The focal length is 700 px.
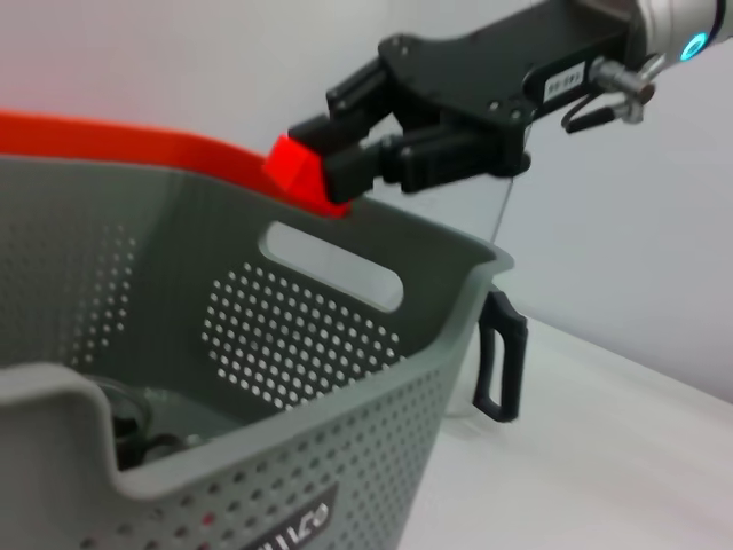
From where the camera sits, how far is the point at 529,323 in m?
0.946

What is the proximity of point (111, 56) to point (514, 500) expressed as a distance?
1.345ft

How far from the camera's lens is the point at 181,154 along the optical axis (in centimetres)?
46.3

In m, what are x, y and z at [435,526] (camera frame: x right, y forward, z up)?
(0.050, 0.458, -0.161)

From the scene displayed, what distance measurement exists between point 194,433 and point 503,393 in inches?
9.99

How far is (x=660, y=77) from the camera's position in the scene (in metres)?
0.863

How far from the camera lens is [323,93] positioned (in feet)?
2.009

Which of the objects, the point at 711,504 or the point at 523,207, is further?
the point at 523,207

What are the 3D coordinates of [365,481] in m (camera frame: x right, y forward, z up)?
(0.003, 0.298, -0.086)

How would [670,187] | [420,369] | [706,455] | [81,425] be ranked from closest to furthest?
[81,425] < [420,369] < [706,455] < [670,187]

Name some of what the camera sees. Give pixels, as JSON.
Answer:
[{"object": "red block", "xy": [301, 167]}]

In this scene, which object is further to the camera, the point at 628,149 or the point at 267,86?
the point at 628,149

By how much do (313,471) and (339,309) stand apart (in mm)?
202

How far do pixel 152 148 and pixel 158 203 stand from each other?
0.037m

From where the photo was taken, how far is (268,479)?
225mm

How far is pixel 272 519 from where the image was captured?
0.775 feet

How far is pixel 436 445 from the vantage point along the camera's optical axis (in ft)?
1.838

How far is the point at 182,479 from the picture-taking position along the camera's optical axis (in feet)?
0.599
